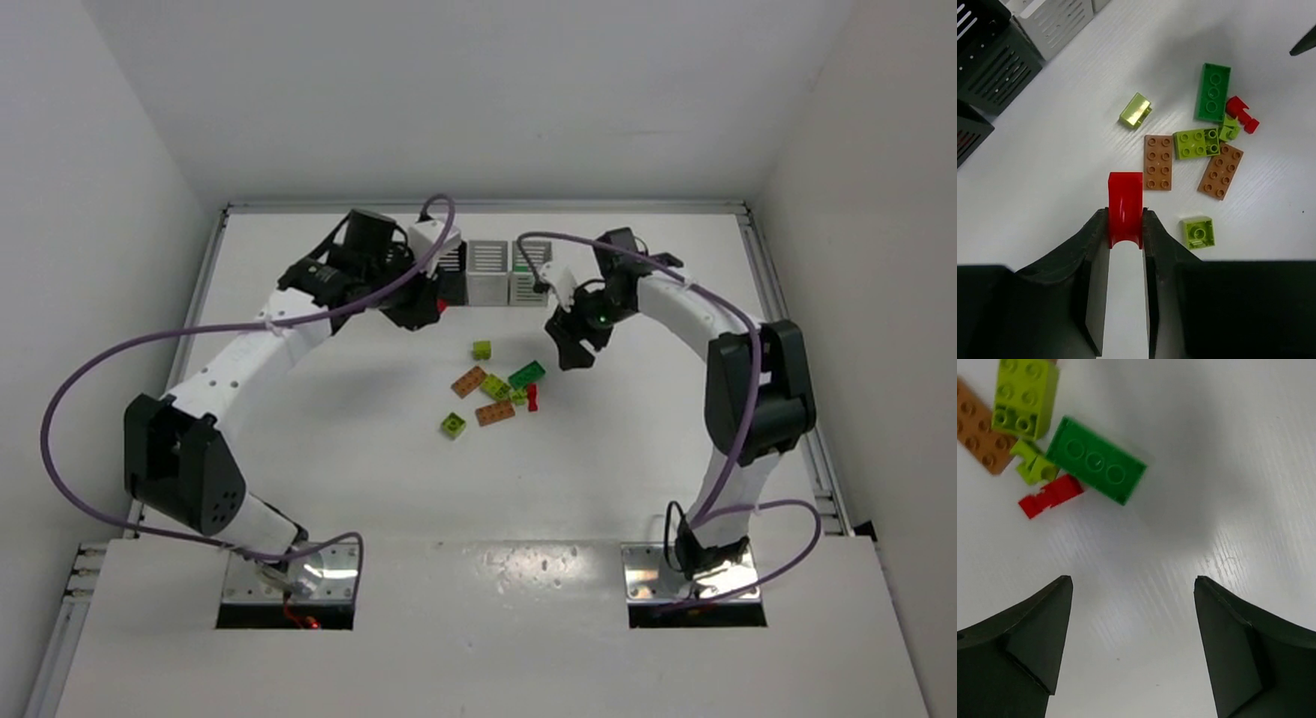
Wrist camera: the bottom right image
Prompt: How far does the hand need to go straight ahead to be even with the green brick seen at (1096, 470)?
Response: That'd be 3.4 inches.

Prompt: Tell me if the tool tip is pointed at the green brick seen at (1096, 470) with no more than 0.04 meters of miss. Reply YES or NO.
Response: YES

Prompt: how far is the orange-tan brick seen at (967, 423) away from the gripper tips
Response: I estimate 6.4 inches.

